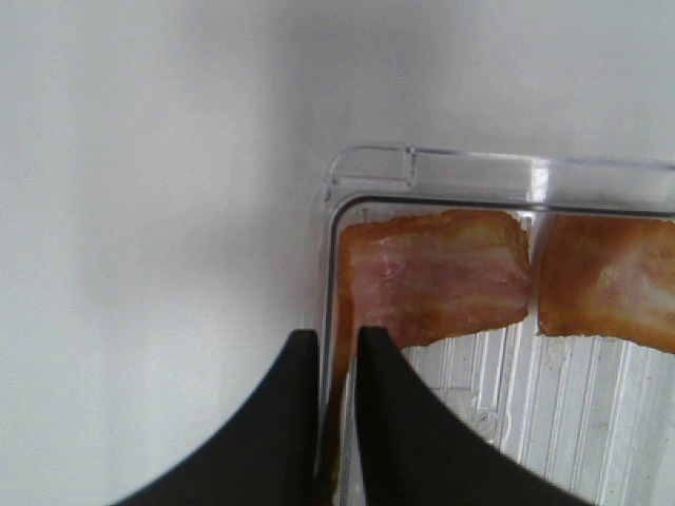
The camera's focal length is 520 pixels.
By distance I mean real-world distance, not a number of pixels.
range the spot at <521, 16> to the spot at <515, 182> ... 5.3 cm
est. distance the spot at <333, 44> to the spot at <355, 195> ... 4.7 cm
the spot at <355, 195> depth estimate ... 16.9 cm
